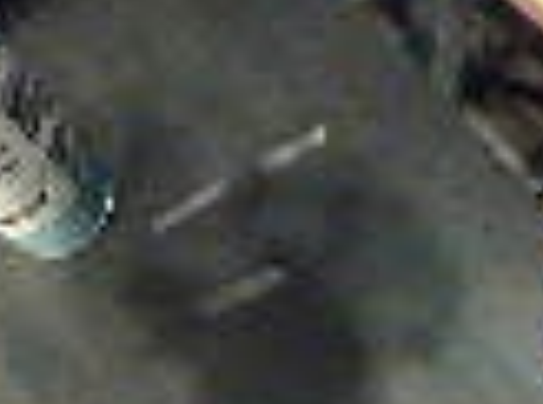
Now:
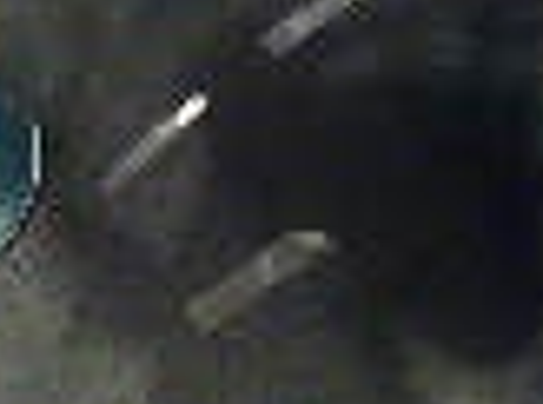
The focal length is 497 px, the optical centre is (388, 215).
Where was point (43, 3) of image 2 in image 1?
[115, 90]
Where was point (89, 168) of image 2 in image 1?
[145, 211]
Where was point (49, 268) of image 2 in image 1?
[110, 266]
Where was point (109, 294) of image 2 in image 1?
[151, 287]
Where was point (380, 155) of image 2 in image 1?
[320, 234]
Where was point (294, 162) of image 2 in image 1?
[273, 230]
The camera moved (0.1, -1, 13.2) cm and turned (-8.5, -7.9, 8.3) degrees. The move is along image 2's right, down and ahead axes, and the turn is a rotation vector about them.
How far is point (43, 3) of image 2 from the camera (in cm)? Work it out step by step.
Same point in image 1: (115, 90)
Lens distortion: too large to triangulate
Estimated depth ~ 19.2 cm
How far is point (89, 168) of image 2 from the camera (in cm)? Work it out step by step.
Same point in image 1: (145, 211)
Lens distortion: too large to triangulate
Estimated depth ~ 16.6 cm
